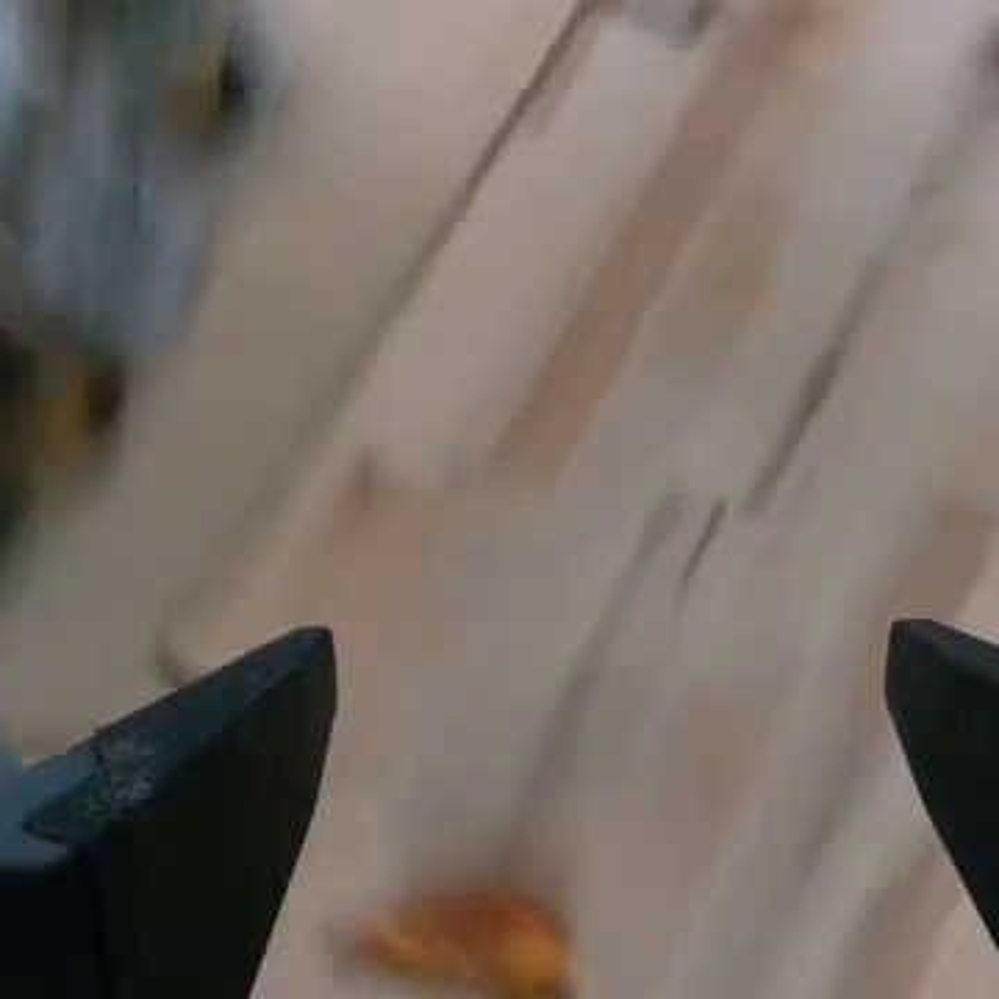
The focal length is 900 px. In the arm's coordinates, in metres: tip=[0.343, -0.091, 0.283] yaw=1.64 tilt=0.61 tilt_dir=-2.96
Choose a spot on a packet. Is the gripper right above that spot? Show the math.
Packet: pixel (456, 939)
Going straight down, the gripper lands at: (596, 719)
Offset right in the image ≈ -0.060 m
Offset up in the image ≈ -0.090 m
Image right, in the arm's axes = (cos(yaw), sin(yaw)) = (cos(1.64), sin(1.64)) = (-0.069, 0.998)
Image up, in the arm's axes = (-sin(yaw), cos(yaw)) = (-0.998, -0.069)
Move = offset right · image right + offset up · image up = -0.060 · (-0.069, 0.998) + (-0.090) · (-0.998, -0.069) = (0.094, -0.054) m
Target = tip + move = (0.343, -0.091) + (0.094, -0.054) = (0.437, -0.145) m
Distance to move = √(0.094² + (-0.054)²) = 0.108 m
Lined up (within 0.02 m)? 0.108 ≥ 0.02, so no
